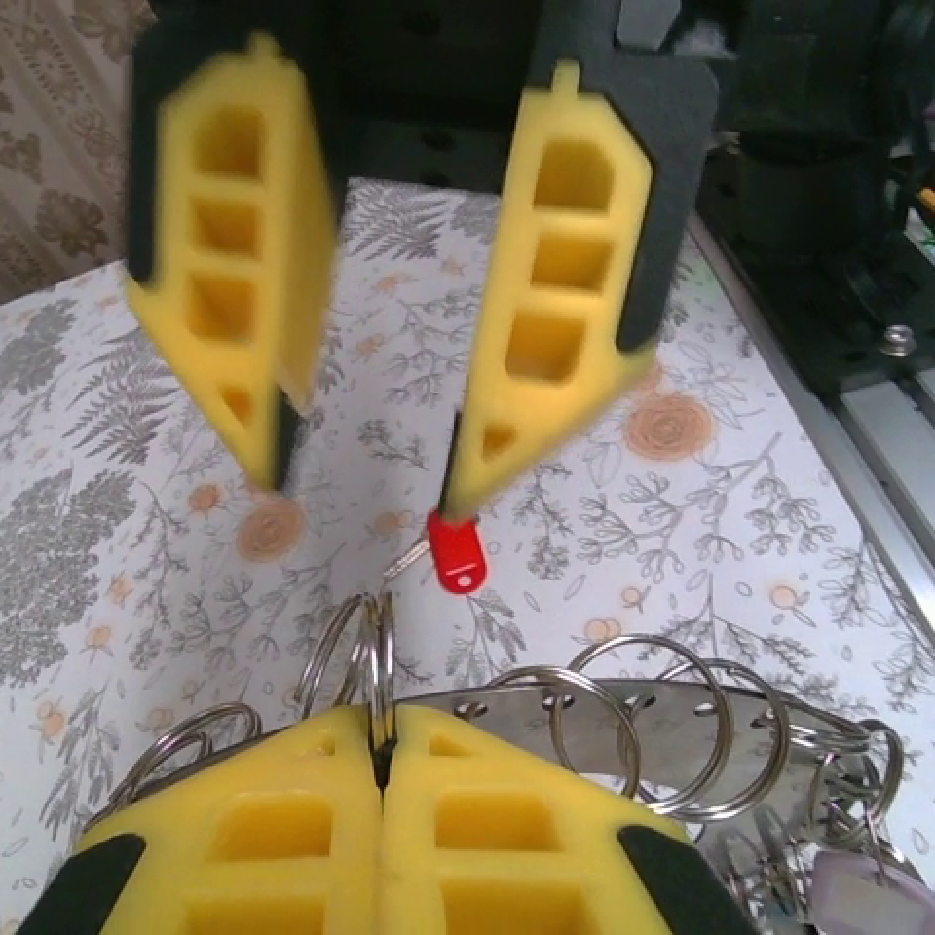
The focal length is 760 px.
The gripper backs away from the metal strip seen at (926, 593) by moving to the left.
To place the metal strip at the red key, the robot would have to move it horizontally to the left in the image.
